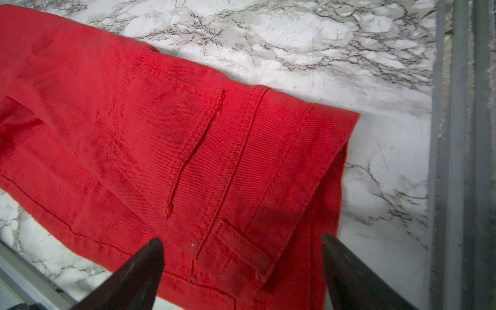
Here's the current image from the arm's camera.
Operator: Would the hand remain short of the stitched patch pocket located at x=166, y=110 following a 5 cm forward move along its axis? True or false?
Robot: true
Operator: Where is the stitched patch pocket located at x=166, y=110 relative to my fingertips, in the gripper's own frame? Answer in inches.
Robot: 3.0 in left; 1.7 in up; 4.3 in forward
